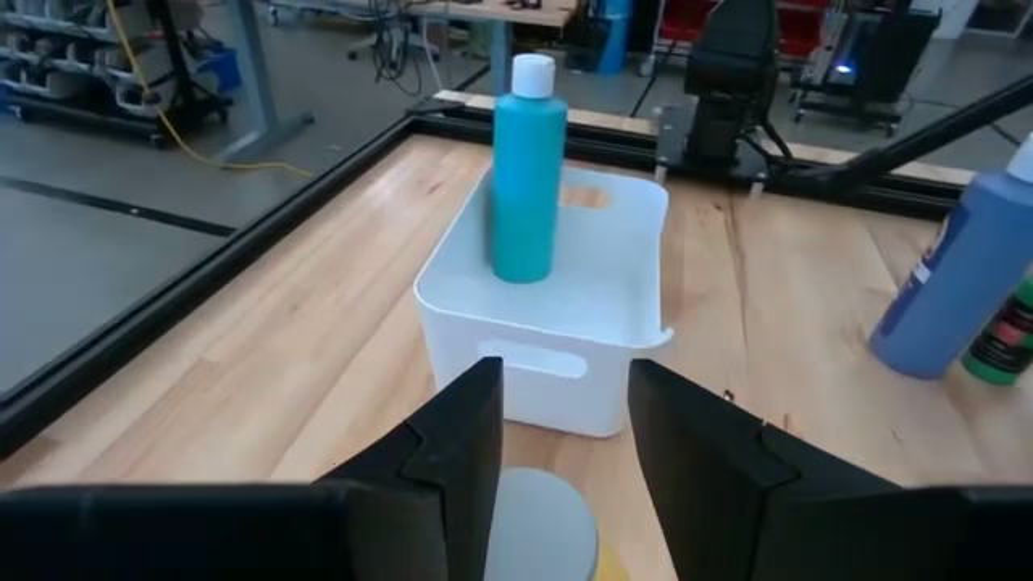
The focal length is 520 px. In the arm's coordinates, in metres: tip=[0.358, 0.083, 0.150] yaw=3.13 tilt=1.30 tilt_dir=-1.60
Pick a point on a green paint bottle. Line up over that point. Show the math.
Green paint bottle: pixel (998, 355)
Going straight down, the gripper lands: below the picture
Error right in the picture ≈ 0.329 m
Error up in the picture ≈ 0.187 m
Picture right, in the arm's axes = (cos(yaw), sin(yaw)) = (cos(3.13), sin(3.13)) = (-1.000, 0.012)
Picture up, in the arm's axes = (-sin(yaw), cos(yaw)) = (-0.012, -1.000)
Move = error right × picture right + error up × picture up = 0.329 × (-1.000, 0.012) + 0.187 × (-0.012, -1.000) = (-0.331, -0.183) m
Target = tip + move = (0.358, 0.083) + (-0.331, -0.183) = (0.027, -0.100) m
Length of the move = √((-0.331)² + (-0.183)²) = 0.378 m
Lined up before moving (within 0.02 m)? 0.378 ≥ 0.02, so no
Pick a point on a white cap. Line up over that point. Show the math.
White cap: pixel (533, 65)
Going straight down, the gripper lands: below the picture
Error right in the picture ≈ -0.002 m
Error up in the picture ≈ 0.277 m
Picture right, in the arm's axes = (cos(yaw), sin(yaw)) = (cos(3.13), sin(3.13)) = (-1.000, 0.012)
Picture up, in the arm's axes = (-sin(yaw), cos(yaw)) = (-0.012, -1.000)
Move = error right × picture right + error up × picture up = -0.002 × (-1.000, 0.012) + 0.277 × (-0.012, -1.000) = (-0.001, -0.277) m
Target = tip + move = (0.358, 0.083) + (-0.001, -0.277) = (0.357, -0.194) m
Length of the move = √((-0.001)² + (-0.277)²) = 0.277 m
Lined up before moving (within 0.02 m)? 0.277 ≥ 0.02, so no
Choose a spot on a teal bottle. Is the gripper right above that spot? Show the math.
Teal bottle: pixel (528, 110)
Going straight down, the gripper lands: below the picture
Error right in the picture ≈ -0.004 m
Error up in the picture ≈ 0.264 m
Picture right, in the arm's axes = (cos(yaw), sin(yaw)) = (cos(3.13), sin(3.13)) = (-1.000, 0.012)
Picture up, in the arm's axes = (-sin(yaw), cos(yaw)) = (-0.012, -1.000)
Move = error right × picture right + error up × picture up = -0.004 × (-1.000, 0.012) + 0.264 × (-0.012, -1.000) = (0.001, -0.264) m
Target = tip + move = (0.358, 0.083) + (0.001, -0.264) = (0.359, -0.181) m
Length of the move = √(0.001² + (-0.264)²) = 0.264 m
Lined up (within 0.02 m)? 0.264 ≥ 0.02, so no
